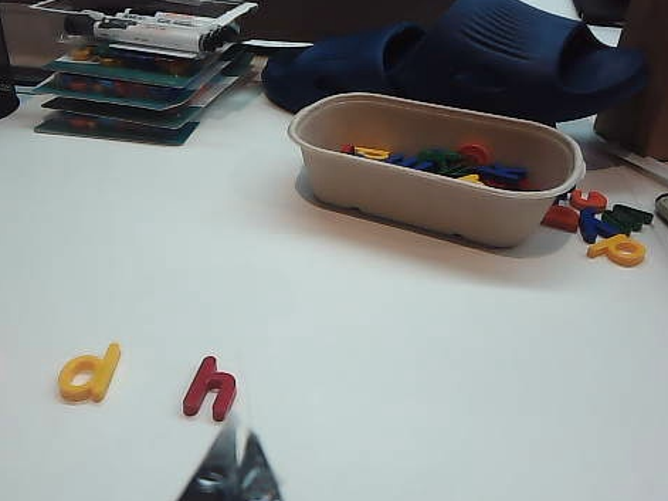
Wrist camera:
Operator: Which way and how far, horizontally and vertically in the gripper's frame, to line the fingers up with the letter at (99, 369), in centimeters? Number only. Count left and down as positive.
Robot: +8.8, +14.6
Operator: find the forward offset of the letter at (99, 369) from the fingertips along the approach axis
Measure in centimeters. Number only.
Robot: 15.3
